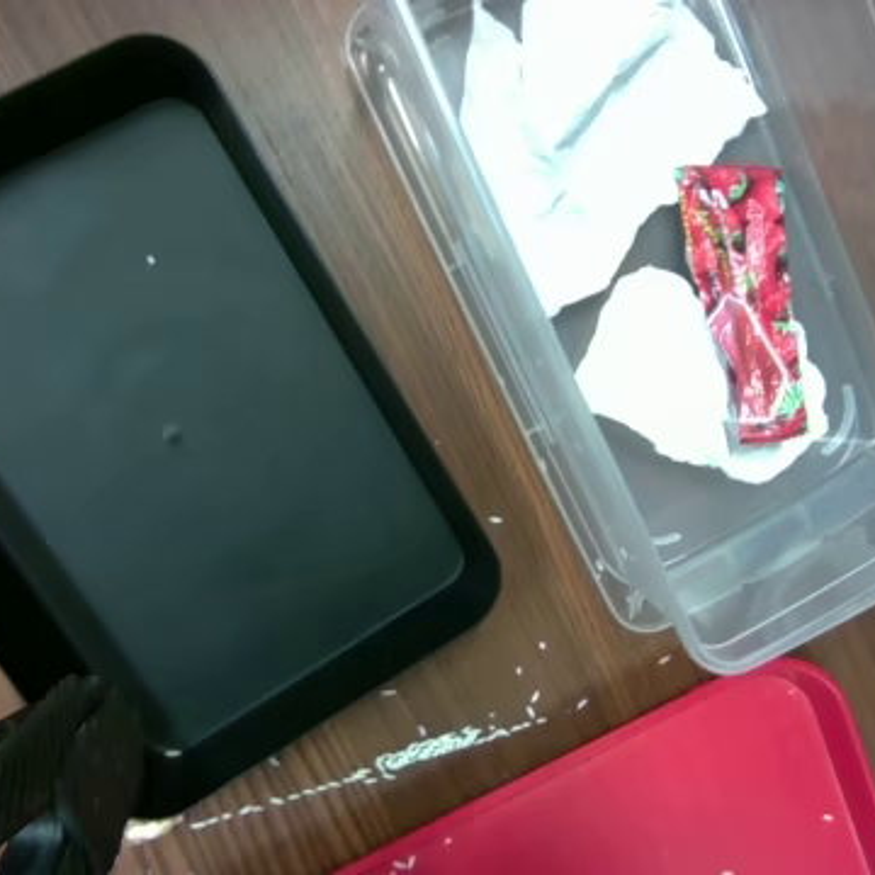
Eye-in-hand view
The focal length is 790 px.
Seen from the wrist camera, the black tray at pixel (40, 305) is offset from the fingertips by 199 millimeters to the left.
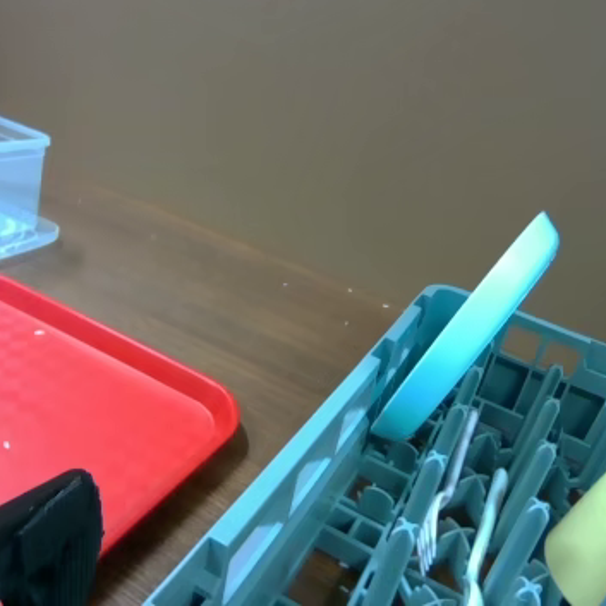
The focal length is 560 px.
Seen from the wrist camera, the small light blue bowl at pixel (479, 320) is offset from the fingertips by 59 millimeters to the right.
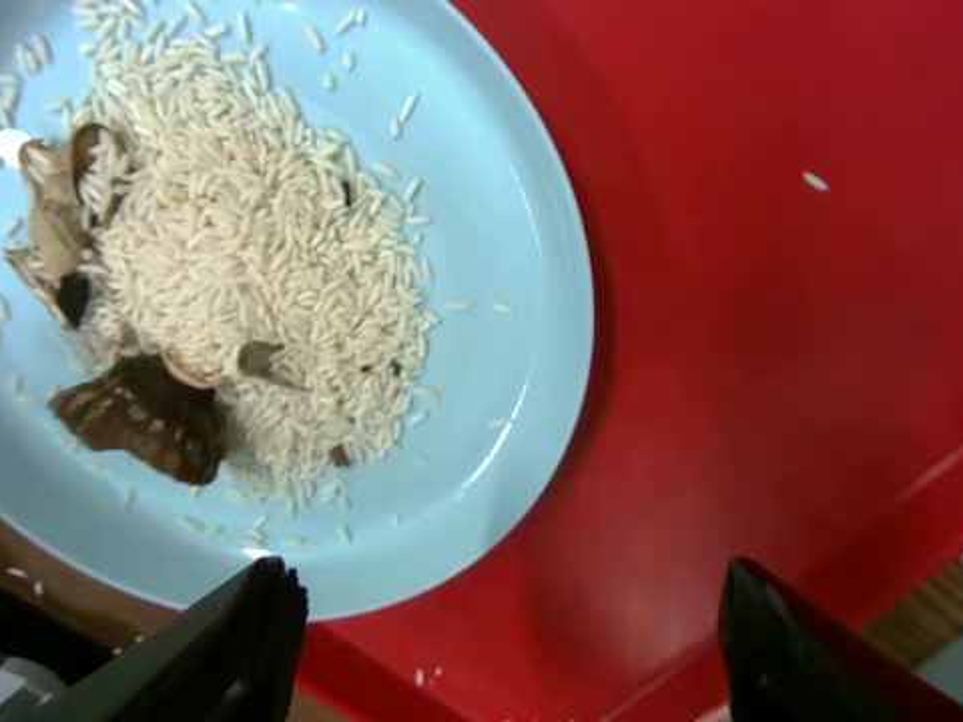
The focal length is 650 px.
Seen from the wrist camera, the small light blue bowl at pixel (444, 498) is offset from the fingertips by 19 millimeters to the left.
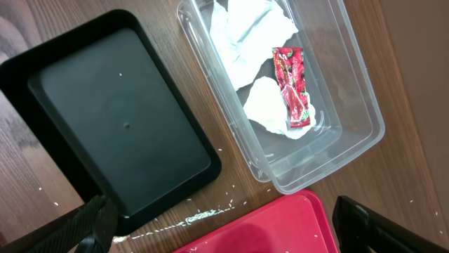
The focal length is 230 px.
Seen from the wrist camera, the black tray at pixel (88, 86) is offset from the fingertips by 199 millimeters to the left.
